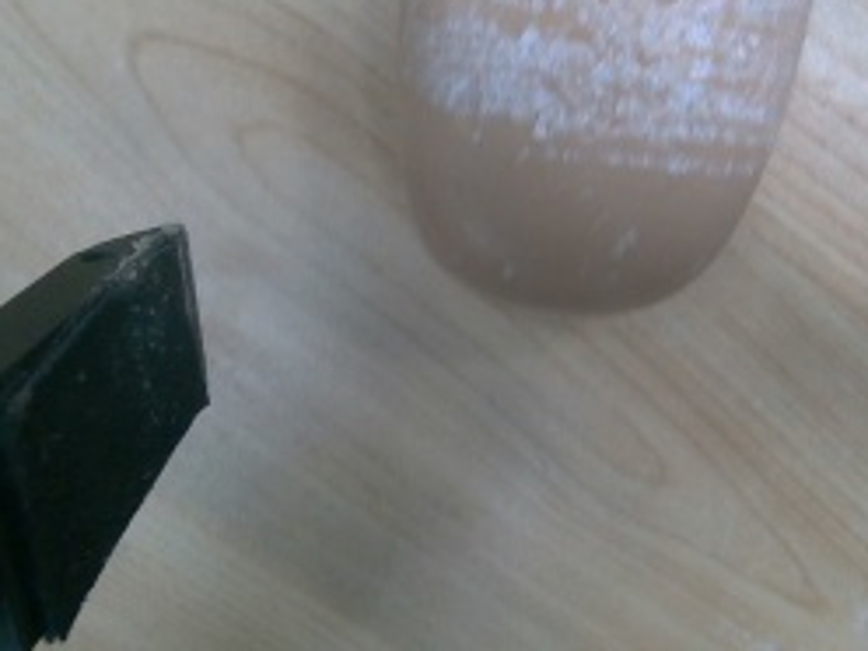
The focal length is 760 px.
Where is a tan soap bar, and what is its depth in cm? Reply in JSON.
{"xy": [614, 57], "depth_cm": 10.0}
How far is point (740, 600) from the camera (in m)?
0.16
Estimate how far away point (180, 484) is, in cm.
14.9
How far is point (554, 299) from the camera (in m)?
0.12
